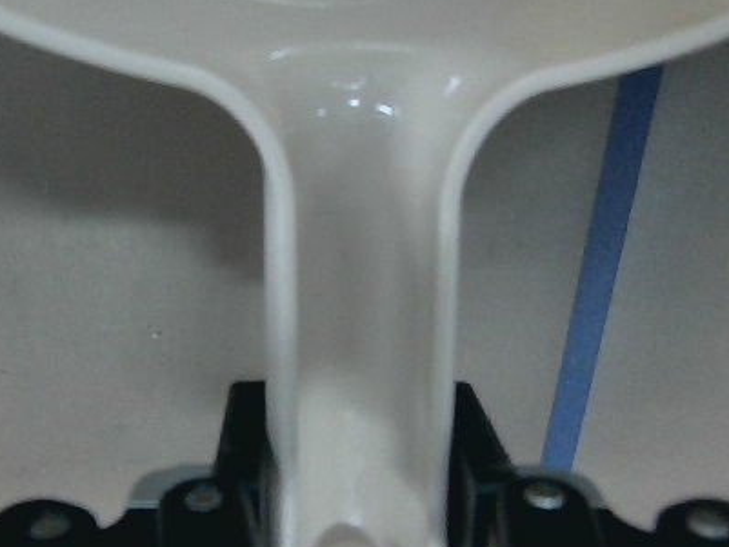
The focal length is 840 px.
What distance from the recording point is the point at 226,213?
0.651ft

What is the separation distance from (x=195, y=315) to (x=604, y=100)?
0.11 meters

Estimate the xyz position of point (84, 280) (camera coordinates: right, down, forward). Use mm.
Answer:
(-67, 2, 198)

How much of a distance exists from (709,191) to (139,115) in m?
0.14

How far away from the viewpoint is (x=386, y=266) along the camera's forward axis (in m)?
0.16

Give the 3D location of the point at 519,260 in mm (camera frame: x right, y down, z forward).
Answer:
(39, -3, 216)

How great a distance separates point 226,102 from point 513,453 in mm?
139

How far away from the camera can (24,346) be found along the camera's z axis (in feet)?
0.66

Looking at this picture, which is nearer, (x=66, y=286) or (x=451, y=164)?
(x=451, y=164)

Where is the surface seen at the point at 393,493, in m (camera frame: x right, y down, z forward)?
(0.005, 0.040, 0.155)

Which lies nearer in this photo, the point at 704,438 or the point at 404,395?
the point at 404,395

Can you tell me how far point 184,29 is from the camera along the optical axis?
0.15 metres

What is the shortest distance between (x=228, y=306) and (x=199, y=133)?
1.72 inches

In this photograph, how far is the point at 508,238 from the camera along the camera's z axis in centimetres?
21.3

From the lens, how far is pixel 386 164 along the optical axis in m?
0.16

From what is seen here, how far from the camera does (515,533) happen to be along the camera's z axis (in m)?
0.10

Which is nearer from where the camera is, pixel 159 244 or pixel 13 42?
pixel 13 42

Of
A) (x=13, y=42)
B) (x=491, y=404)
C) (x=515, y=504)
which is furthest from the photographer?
(x=491, y=404)

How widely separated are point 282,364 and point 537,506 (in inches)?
2.05

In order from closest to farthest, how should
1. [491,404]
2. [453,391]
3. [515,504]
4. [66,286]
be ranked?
[515,504]
[453,391]
[66,286]
[491,404]

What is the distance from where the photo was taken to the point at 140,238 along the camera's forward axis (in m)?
0.20

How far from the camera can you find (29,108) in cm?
18.2
